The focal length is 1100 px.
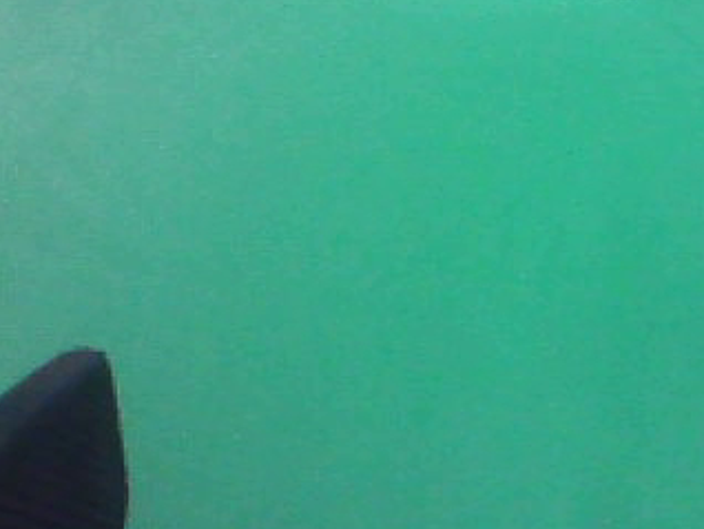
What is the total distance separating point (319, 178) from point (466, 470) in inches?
4.55

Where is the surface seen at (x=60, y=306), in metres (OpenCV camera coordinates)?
(-0.094, 0.013, 0.382)

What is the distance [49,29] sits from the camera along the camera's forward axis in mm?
438

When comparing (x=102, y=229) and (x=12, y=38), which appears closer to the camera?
(x=102, y=229)

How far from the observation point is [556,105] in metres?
0.397

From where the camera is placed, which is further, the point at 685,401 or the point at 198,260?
the point at 198,260

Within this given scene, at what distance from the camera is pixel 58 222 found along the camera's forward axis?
397 millimetres

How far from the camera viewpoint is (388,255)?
0.376 meters

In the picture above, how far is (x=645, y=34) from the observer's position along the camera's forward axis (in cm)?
40.7

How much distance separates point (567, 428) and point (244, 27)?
198 millimetres

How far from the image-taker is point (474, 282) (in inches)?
14.48

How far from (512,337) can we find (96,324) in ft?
0.443

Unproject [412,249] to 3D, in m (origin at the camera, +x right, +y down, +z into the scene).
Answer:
(0.020, -0.005, 0.376)

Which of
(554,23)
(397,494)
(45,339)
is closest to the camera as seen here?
(397,494)

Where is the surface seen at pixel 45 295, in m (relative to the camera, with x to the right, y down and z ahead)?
(-0.100, 0.009, 0.385)

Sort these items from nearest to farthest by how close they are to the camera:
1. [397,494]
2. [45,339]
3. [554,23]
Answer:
[397,494]
[45,339]
[554,23]

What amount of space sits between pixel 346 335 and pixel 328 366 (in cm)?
1.1

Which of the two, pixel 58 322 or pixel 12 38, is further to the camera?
pixel 12 38

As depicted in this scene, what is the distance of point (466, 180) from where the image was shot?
15.21 inches

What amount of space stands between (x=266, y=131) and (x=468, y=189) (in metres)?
0.078

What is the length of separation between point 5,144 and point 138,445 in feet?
0.421

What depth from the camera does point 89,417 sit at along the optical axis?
0.116 metres

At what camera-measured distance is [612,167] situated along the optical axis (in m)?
0.382
